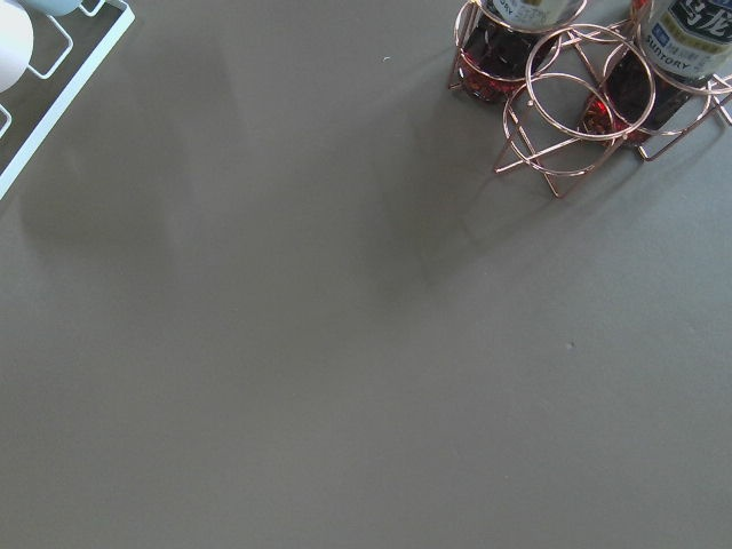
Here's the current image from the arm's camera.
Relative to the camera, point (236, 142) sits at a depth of 458 mm.
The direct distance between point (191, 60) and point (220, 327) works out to 245 mm.
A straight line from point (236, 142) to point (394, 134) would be 136 mm long.
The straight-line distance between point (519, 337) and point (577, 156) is 169 mm.
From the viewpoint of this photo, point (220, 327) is 419 mm away.
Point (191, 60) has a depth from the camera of 477 mm.
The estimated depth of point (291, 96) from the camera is 469 mm.
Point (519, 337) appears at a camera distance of 422 mm.
